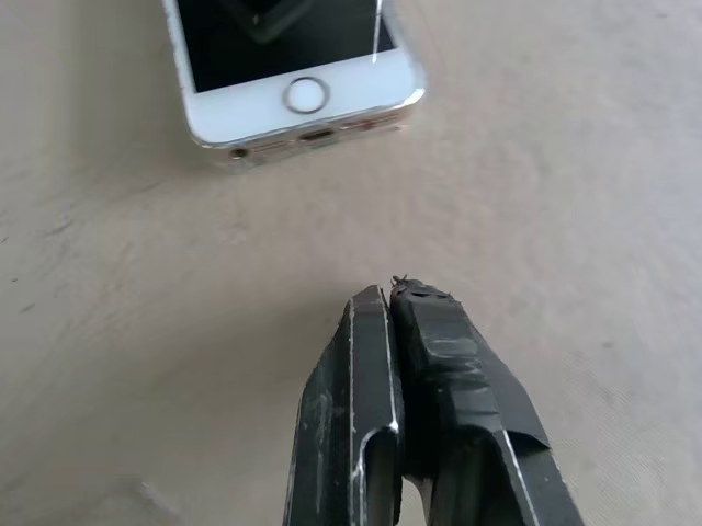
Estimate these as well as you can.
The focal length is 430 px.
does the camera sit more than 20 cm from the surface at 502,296 Nope.
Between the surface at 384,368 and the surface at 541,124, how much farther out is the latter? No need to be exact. Approximately 6 cm.
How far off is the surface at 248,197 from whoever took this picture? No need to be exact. Its depth is about 12 cm.
